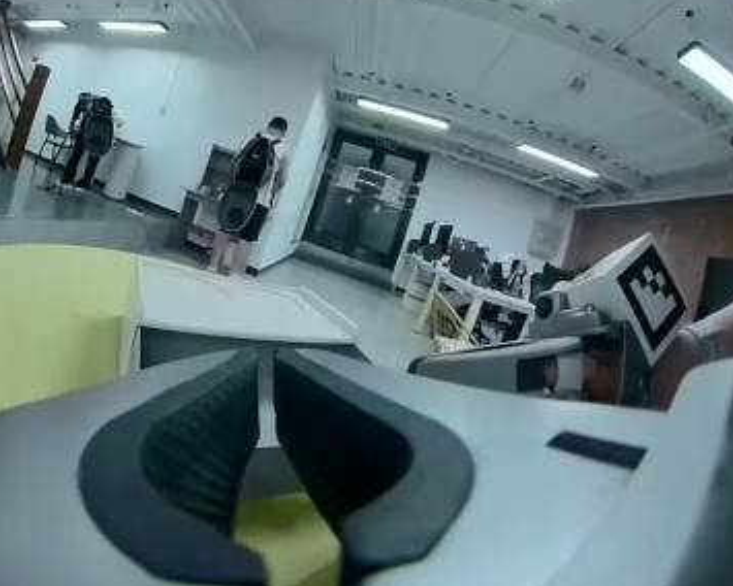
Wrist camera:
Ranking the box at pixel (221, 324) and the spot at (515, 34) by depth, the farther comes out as the spot at (515, 34).
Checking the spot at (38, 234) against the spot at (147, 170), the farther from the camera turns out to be the spot at (147, 170).
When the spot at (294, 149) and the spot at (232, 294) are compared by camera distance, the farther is the spot at (294, 149).
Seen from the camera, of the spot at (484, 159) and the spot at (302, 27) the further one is the spot at (484, 159).
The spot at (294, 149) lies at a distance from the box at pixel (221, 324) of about 11.0 feet.
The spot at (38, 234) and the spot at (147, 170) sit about 7.2 feet from each other.
